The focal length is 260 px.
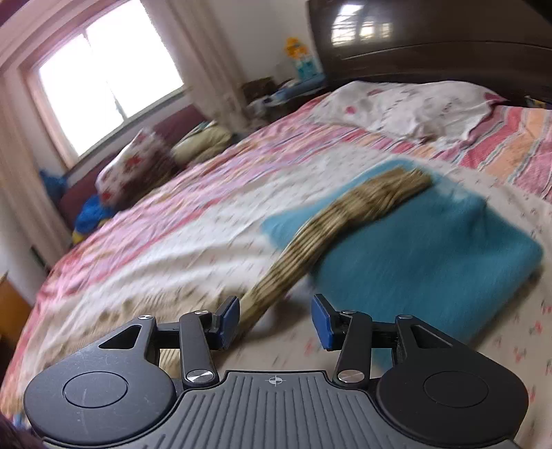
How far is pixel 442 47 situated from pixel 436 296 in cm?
87.6

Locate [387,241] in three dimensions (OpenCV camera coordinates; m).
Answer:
(0.102, 0.003, 0.224)

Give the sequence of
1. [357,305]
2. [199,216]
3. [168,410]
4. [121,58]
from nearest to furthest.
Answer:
[168,410] < [357,305] < [199,216] < [121,58]

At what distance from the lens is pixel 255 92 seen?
1.861 meters

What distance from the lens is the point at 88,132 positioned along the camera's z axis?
1845 millimetres

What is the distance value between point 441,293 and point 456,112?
1.769 feet

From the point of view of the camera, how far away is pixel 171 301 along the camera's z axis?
38.2cm

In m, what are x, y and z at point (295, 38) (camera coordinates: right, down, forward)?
(0.129, -1.408, 1.413)

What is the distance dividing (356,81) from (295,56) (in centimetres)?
95.8

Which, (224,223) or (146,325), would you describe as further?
(224,223)

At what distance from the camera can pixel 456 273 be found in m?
0.184

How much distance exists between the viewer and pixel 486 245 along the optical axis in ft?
0.623

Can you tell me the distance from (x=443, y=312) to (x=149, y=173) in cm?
177.6

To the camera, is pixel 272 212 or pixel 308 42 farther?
pixel 308 42

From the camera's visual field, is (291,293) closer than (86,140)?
Yes

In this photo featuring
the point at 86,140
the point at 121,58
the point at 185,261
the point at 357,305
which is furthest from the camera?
the point at 86,140

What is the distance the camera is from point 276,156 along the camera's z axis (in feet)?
2.499

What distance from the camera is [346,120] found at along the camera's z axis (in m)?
0.751

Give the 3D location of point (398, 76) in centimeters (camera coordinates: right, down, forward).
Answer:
(48.0, -64.0, 78.6)

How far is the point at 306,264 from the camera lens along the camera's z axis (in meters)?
0.232

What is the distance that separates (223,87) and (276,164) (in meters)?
1.579

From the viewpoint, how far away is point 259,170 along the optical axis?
71.5cm

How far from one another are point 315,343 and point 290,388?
202mm
